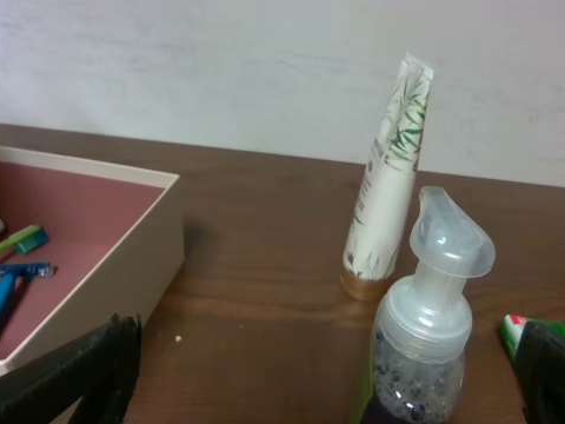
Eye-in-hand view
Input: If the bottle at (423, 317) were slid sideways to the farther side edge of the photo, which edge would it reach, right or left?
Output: left
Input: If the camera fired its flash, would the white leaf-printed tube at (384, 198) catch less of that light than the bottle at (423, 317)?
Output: yes
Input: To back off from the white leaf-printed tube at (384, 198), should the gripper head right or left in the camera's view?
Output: left
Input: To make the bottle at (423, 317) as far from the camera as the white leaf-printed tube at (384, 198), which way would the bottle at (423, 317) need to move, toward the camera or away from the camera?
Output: away from the camera
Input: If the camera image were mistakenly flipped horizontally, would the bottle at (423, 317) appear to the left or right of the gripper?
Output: left
